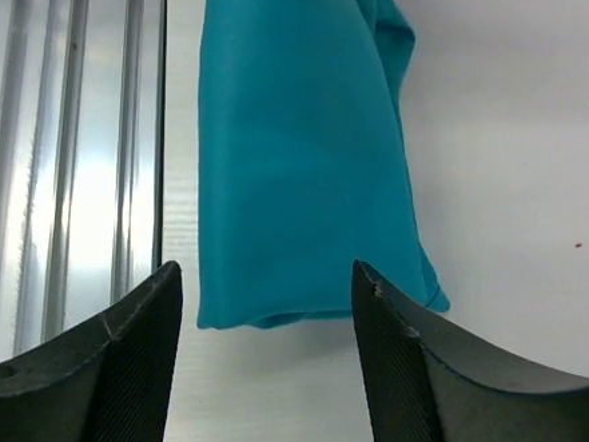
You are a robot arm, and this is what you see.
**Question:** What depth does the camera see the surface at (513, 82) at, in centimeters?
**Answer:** 28.7cm

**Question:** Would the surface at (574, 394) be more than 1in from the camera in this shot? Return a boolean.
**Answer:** true

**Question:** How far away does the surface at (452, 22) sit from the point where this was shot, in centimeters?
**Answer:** 29.4cm

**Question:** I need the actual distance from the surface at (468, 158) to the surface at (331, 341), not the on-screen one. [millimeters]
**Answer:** 118mm

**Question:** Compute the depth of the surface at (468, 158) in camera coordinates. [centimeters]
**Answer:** 27.2cm

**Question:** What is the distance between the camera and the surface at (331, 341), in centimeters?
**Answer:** 24.2cm

